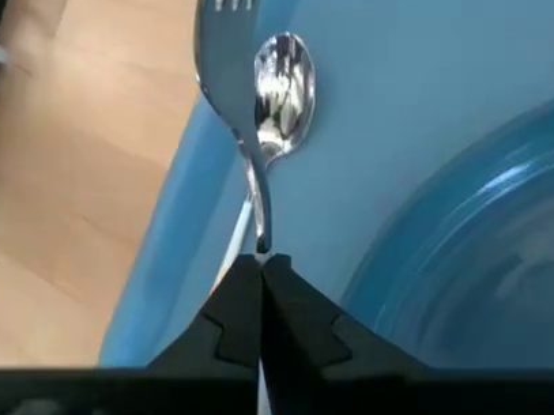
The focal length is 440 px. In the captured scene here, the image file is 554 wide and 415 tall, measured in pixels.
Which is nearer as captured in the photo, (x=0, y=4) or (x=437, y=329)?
(x=437, y=329)

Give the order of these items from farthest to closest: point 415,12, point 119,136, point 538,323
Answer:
point 119,136
point 415,12
point 538,323

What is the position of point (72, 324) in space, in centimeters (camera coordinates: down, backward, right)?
(6.9, -25.0, -12.0)

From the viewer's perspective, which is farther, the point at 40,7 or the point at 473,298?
the point at 40,7

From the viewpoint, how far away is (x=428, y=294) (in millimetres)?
177

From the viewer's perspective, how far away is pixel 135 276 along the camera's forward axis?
21.2cm

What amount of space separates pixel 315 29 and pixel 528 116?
0.097 metres

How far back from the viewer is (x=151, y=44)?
24.5cm

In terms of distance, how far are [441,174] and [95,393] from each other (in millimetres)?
158

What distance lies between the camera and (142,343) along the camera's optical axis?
221mm

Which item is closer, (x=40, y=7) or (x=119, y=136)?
(x=119, y=136)

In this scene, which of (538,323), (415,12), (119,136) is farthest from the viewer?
(119,136)

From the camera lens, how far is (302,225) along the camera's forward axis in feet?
0.671

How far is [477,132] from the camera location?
0.603ft

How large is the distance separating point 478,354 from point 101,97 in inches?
9.08

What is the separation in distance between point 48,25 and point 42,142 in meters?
0.081

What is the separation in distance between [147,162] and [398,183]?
131 millimetres

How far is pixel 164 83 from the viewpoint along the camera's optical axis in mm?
240

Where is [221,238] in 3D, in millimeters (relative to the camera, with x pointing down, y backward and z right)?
(15, -218, -28)

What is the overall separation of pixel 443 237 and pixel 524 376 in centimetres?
14.3

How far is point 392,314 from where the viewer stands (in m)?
0.179

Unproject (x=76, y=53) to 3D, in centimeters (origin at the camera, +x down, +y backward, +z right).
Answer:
(-9.8, -26.6, -12.7)

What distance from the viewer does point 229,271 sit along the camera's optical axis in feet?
0.309
